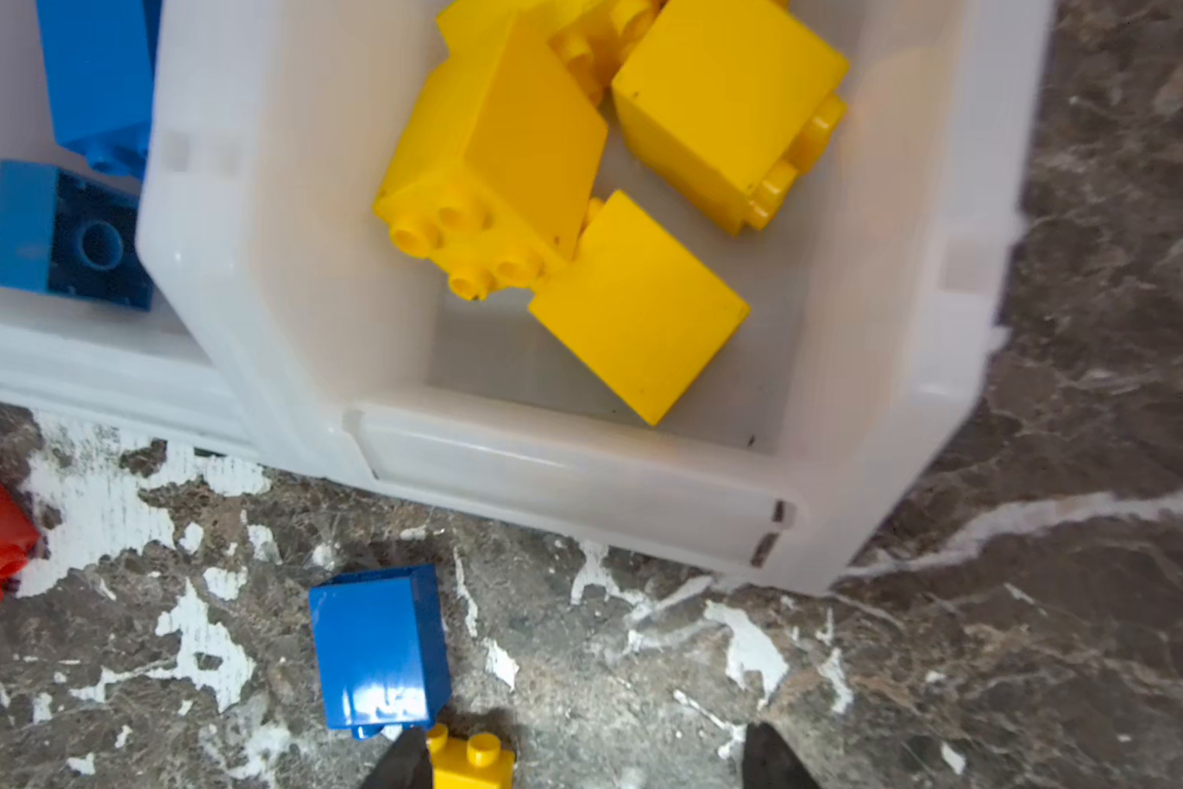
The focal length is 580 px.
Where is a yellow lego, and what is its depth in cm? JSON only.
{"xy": [487, 183], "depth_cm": 11.0}
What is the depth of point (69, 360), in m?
0.141
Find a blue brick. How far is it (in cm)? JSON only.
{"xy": [97, 10], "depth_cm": 14.8}
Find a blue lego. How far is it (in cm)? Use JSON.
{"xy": [378, 626], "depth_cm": 16.0}
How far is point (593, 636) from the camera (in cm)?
16.6
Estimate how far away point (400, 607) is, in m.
0.159
